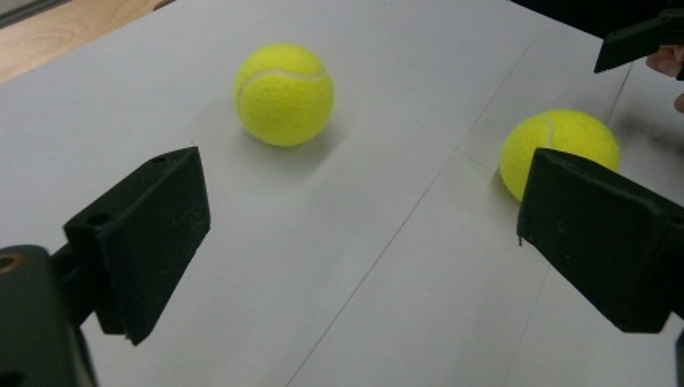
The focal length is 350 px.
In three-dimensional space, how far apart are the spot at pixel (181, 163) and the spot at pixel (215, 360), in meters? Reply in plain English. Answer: Straight line: 0.137 metres.
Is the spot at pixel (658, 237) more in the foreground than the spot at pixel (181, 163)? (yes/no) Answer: Yes.
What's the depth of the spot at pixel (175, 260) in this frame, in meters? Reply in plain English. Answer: I'd estimate 0.077 metres.
